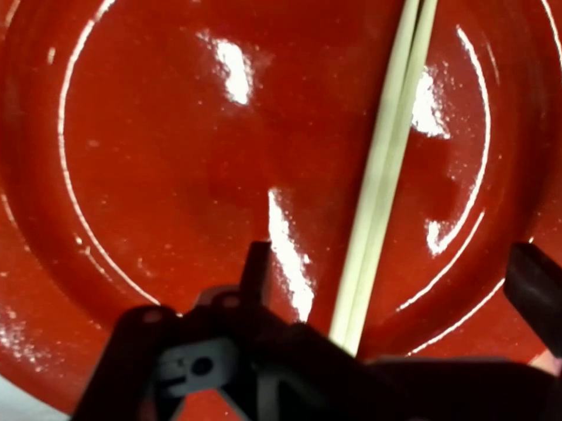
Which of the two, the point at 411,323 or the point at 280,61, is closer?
the point at 280,61

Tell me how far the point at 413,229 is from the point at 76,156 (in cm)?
12.5

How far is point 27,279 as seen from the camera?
15.3 cm

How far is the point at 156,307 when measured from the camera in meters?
0.109

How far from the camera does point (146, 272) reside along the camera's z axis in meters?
0.169

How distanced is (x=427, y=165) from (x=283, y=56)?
0.215ft

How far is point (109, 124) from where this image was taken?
145mm

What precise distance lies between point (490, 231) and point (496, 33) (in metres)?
0.074

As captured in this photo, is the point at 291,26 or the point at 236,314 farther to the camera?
the point at 291,26

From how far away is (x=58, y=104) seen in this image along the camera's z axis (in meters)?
0.140

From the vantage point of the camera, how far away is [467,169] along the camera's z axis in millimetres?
158

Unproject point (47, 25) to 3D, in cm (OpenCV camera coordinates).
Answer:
(-6.7, -5.4, 12.9)

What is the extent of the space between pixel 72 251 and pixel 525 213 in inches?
6.63

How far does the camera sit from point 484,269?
0.170m

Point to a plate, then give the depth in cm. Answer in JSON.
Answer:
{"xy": [170, 146], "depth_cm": 15.0}

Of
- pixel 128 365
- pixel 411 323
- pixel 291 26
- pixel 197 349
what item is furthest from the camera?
pixel 411 323

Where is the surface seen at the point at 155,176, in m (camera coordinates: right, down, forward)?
(-0.044, -0.012, 0.153)

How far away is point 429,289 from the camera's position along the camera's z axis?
0.179 metres
